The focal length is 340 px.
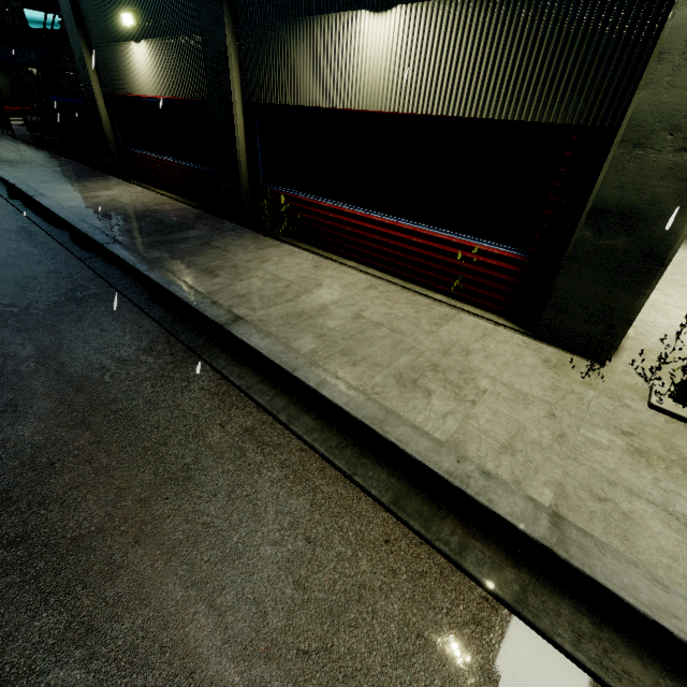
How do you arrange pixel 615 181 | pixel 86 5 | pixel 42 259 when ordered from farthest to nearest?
pixel 86 5
pixel 42 259
pixel 615 181

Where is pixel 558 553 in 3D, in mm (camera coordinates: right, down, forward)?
(1469, 1432, 2344)

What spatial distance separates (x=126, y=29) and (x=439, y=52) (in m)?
9.68

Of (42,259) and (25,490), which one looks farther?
(42,259)

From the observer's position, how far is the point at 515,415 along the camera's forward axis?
11.3 ft

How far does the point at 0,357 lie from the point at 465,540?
17.6 ft

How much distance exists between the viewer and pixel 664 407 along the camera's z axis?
3.60 metres

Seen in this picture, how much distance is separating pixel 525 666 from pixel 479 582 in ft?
1.48

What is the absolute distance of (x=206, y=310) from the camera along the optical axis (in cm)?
475

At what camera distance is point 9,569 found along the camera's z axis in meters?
2.30

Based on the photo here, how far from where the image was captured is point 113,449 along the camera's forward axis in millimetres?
3133

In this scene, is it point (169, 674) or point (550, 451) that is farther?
point (550, 451)

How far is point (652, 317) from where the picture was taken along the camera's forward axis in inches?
219

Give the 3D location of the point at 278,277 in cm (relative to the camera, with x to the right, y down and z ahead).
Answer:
(-112, -113, 590)

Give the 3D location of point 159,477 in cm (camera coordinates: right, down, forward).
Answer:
(-157, 114, 293)

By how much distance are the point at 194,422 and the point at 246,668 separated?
2057 millimetres

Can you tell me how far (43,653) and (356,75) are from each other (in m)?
7.29

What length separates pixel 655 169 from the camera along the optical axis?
3568 millimetres

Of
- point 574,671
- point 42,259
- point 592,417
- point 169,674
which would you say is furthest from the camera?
point 42,259

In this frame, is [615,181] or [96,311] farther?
[96,311]

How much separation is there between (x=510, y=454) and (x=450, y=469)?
0.63 meters

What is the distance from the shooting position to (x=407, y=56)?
4914 mm

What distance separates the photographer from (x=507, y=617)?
2256 mm
